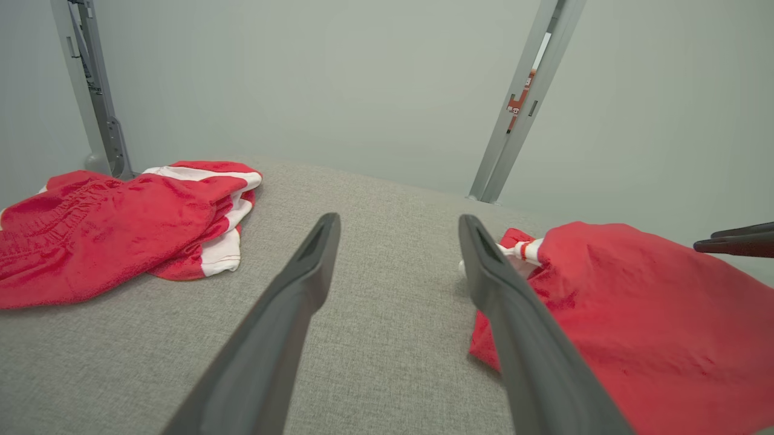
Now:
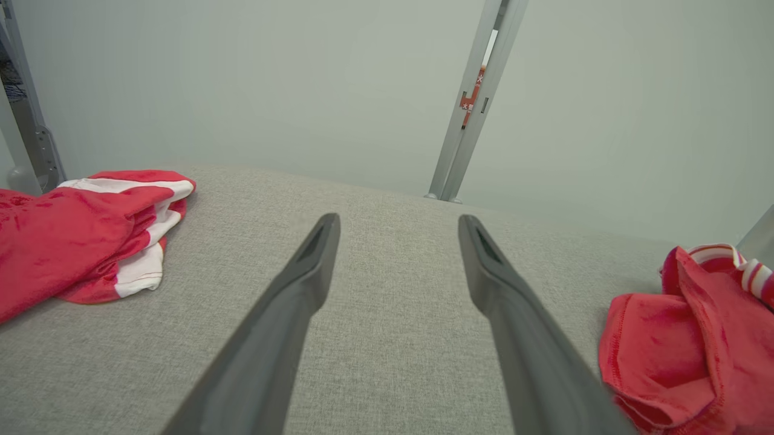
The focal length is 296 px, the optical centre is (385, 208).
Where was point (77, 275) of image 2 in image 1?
[169, 254]
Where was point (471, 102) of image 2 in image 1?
[519, 105]
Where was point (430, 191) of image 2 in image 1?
[471, 192]
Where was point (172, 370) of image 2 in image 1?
hidden
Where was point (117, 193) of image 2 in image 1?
[197, 181]
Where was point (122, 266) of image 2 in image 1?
[205, 248]
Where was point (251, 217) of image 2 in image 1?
[312, 209]
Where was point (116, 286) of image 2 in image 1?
[202, 266]
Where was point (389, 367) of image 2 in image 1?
[451, 359]
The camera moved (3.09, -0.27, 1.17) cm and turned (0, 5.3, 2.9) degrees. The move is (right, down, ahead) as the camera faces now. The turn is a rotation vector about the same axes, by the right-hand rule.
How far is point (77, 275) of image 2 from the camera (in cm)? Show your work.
In image 1: (169, 254)
Lens distortion: too large to triangulate
Estimated depth ≈ 19.9 cm
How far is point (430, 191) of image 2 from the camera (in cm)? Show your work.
In image 1: (471, 192)
Lens distortion: small
With the camera's turn undone = (471, 192) rotated by (0, -5.3, -2.9) degrees = (441, 189)
Parallax in x = 441 - 430 = 11 px
Pixels from centre = 441 - 385 = 56 px
Depth = (focal length · move right - pixels from centre · move ahead) / parallax = (296 · 3.09 - 56 · 1.17) / 11 = (914.64 - 65.52) / 11 = 849.12 / 11 = 77.2 cm
